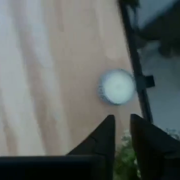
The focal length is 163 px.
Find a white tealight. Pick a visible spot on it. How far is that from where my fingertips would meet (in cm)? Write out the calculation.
Where the fingertips would meet: at (121, 119), depth ≈ 11.0 cm
White tealight: at (116, 86), depth ≈ 28.6 cm
Ahead = object depth - fingertip depth = 28.6 - 11.0 = 17.6 cm
Right of the fingertips ≈ 0.8 cm
Down from the fingertips ≈ -2.9 cm
Distance = √(ahead² + right² + down²) = √(17.6² + 0.8² + (-2.9)²) = 17.9 cm
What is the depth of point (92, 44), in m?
0.291
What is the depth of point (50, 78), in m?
0.268
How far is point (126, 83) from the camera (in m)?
0.289
